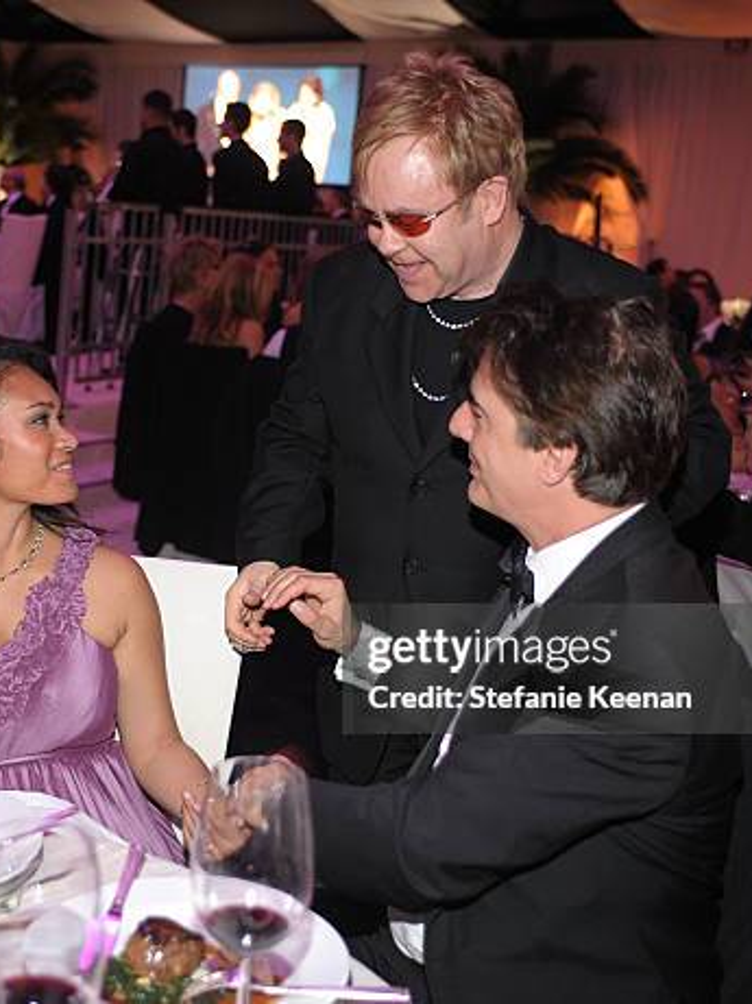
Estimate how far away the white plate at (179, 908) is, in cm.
145.4
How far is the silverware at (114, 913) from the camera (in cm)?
141.7
